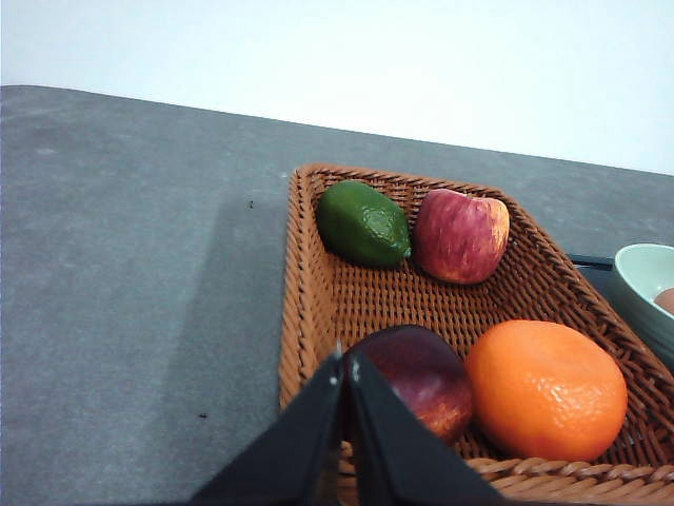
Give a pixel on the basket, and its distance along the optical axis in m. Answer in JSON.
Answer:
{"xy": [305, 316], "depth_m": 0.230}

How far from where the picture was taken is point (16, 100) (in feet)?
1.940

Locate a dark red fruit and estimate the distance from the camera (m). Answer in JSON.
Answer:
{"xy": [421, 377], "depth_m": 0.206}

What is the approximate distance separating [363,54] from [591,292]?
1.599 feet

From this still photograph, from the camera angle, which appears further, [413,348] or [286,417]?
[413,348]

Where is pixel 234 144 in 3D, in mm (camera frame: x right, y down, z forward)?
(-143, -132, 591)

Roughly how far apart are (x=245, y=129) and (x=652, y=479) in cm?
59.0

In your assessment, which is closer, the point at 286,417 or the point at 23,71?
the point at 286,417

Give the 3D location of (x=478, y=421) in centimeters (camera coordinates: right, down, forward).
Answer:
(6.3, 8.3, 23.6)

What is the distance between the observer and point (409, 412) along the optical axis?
9.4 cm

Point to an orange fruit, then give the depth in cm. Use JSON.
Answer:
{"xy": [546, 390], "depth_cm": 21.6}

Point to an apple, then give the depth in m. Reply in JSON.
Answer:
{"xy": [460, 234], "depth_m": 0.341}

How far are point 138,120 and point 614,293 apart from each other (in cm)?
55.8

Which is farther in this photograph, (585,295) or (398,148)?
(398,148)

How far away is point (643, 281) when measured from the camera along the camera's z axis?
0.392 m

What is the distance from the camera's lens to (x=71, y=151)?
1.620 feet

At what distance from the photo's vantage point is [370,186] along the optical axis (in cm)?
41.3

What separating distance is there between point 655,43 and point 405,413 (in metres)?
0.813

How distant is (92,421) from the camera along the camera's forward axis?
236mm

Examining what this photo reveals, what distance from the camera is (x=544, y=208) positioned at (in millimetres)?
595

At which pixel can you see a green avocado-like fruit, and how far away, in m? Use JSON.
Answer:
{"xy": [362, 222], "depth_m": 0.352}

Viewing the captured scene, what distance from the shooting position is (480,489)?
0.231 ft
